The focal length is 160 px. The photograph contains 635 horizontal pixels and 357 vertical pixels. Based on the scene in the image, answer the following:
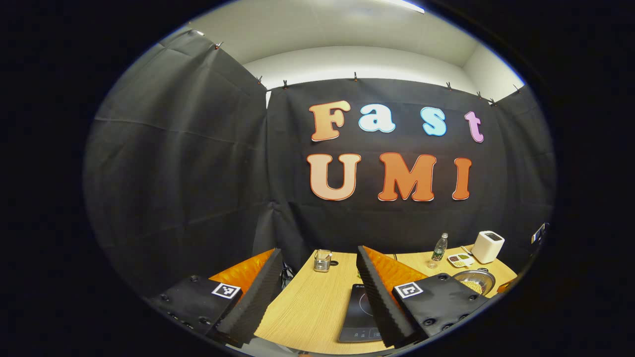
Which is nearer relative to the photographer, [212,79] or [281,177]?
[212,79]

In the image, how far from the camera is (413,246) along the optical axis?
0.713 m

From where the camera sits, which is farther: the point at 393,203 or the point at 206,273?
the point at 393,203

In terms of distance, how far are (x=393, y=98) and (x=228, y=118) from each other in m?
0.905

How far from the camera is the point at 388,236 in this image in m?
0.755

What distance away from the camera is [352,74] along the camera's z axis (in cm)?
84.4

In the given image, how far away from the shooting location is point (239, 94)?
2.223ft

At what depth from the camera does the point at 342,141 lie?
2.664ft

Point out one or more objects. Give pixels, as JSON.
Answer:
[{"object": "cooktop", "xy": [360, 318]}, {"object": "pot", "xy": [475, 277]}]

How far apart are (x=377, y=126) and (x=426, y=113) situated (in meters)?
0.335

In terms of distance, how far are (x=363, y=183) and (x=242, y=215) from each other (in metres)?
0.661

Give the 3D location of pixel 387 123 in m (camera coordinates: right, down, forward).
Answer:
(0.361, -0.352, 0.746)

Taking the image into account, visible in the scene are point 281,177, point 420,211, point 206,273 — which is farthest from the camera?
point 281,177

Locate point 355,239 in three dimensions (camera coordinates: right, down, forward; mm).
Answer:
(199, 366, 805)

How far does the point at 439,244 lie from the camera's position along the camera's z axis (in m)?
0.479

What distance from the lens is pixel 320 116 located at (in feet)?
2.761

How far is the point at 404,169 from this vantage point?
72.6cm

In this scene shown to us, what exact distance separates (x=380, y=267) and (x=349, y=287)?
0.465 m
